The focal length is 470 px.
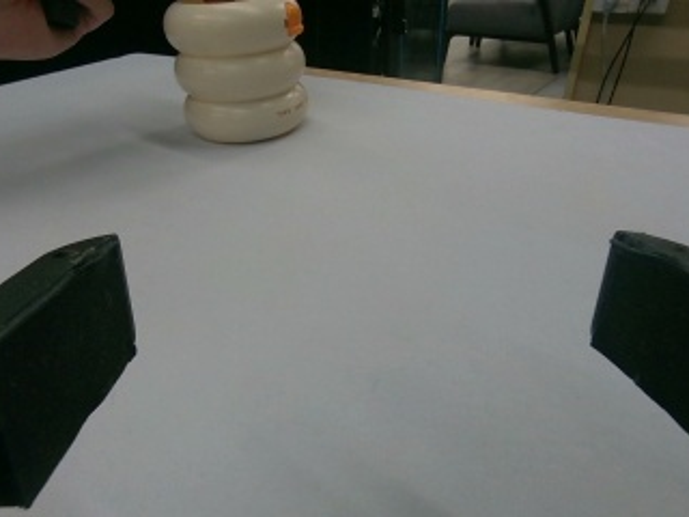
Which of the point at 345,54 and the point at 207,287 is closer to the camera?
the point at 207,287

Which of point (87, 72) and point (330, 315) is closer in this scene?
point (330, 315)

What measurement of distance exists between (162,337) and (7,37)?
258 mm

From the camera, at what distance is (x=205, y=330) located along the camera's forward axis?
19.6cm

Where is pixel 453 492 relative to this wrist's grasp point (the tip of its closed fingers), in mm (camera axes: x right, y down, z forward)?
(27, 60, 25)

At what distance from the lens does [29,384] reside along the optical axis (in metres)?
0.060

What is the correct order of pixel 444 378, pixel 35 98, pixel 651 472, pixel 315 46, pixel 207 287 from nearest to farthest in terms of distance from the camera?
pixel 651 472 < pixel 444 378 < pixel 207 287 < pixel 35 98 < pixel 315 46

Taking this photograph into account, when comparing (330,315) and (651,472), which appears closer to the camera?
(651,472)

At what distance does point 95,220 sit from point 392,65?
1.535 meters

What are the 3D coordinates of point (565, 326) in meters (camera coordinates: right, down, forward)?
(0.089, 0.028, 0.192)

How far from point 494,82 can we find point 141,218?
3.085 meters

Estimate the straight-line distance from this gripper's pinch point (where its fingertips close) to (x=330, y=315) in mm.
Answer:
92

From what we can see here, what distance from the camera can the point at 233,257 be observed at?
0.240 m

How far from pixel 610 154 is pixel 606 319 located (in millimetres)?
282

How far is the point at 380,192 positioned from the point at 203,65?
162mm

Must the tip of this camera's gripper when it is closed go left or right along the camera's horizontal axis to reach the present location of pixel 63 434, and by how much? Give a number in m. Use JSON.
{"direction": "left", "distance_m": 0.046}

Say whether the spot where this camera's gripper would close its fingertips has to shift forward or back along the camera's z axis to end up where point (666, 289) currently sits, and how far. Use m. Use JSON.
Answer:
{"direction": "back", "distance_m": 0.036}

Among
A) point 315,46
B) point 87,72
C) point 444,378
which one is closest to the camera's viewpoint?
point 444,378

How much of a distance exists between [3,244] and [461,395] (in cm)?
26.0

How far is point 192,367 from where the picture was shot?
0.590 ft

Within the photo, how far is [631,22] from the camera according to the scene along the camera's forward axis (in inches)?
49.65

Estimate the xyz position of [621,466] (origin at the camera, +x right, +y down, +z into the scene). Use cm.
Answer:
(8.4, 6.3, 14.3)

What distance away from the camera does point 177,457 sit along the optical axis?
14.8cm

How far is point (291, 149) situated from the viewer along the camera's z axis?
0.354m

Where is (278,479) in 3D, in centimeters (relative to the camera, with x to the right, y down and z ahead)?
(-2.0, 6.8, 14.2)

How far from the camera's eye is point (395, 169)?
12.60 inches

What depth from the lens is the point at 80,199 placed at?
30.1cm
